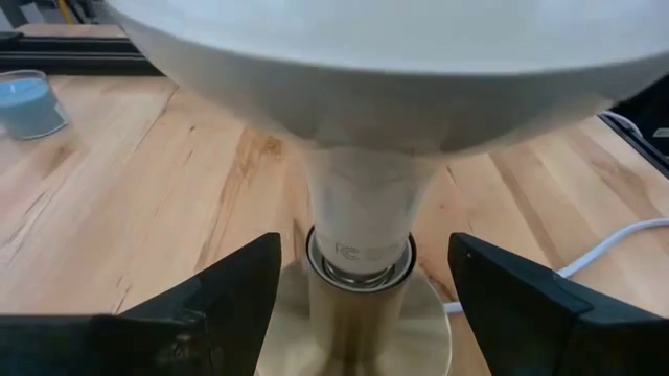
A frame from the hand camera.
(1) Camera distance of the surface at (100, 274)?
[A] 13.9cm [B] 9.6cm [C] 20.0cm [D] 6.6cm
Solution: [C]
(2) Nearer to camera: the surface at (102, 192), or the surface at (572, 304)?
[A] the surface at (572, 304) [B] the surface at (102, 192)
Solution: [A]
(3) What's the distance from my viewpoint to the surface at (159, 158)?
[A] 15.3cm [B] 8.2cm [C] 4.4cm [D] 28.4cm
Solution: [D]
